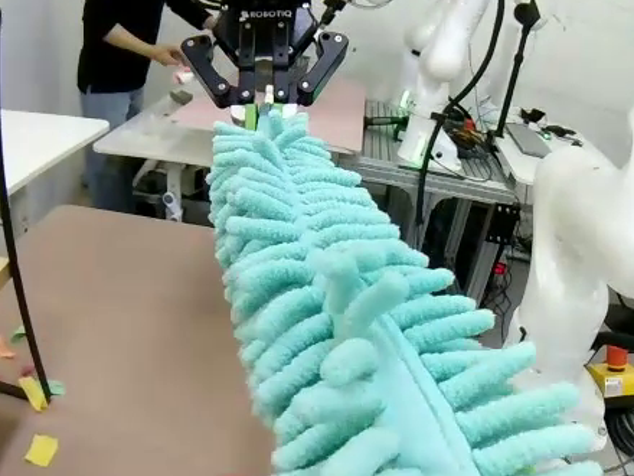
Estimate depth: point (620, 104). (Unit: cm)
295.0 centimetres.

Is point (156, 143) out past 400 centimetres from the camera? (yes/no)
No.

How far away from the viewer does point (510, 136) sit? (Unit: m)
2.098 metres.

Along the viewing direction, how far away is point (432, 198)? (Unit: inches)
68.7 inches.

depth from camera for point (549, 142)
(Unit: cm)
217.1 centimetres.

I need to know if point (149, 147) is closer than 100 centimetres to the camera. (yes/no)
No.

